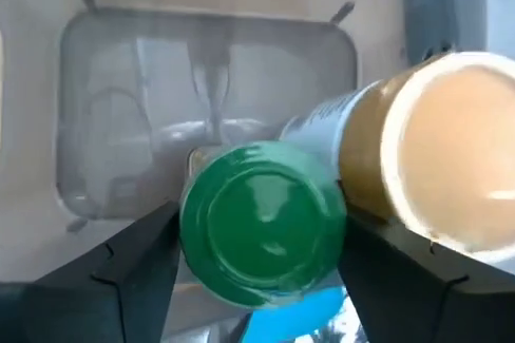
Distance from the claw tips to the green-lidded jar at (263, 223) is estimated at 2.3 centimeters.
